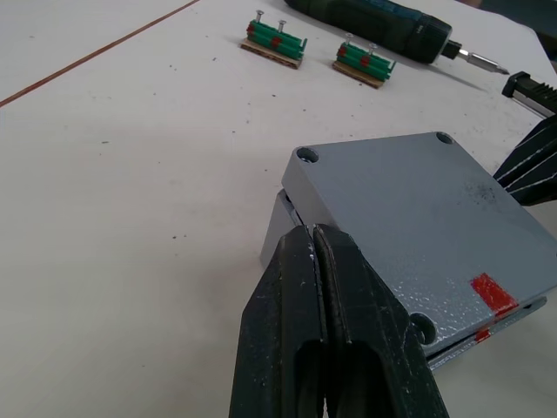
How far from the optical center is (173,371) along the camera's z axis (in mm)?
111

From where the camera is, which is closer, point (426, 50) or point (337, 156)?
point (337, 156)

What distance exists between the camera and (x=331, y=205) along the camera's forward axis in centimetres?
10.4

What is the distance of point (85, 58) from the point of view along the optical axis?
209mm

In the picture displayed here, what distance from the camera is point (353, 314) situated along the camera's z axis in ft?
0.200

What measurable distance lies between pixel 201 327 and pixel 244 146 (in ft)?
0.338

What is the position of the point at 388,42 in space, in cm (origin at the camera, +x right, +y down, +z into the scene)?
(10.5, -15.7, 32.5)

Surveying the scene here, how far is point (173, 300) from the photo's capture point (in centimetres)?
12.6

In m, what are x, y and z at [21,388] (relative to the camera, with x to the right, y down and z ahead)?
(-0.076, 0.054, 0.100)

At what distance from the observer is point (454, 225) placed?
0.112 meters

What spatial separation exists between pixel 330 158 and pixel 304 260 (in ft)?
0.169

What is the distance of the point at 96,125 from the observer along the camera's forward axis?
17.4cm

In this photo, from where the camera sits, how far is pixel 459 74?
1.115 feet

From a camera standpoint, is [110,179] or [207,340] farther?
[110,179]

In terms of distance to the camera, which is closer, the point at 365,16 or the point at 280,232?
the point at 280,232

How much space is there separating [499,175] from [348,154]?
86 mm

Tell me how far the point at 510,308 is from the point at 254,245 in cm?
9.5

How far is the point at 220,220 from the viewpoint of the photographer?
0.507 feet

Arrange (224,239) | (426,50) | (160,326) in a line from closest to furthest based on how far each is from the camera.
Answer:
(160,326)
(224,239)
(426,50)

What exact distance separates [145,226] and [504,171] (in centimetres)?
16.2

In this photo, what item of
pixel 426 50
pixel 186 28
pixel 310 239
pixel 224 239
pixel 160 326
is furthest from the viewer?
pixel 426 50

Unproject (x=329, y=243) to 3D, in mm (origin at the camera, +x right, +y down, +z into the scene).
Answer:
(12, 9, 84)

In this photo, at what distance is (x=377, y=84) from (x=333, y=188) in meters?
0.199
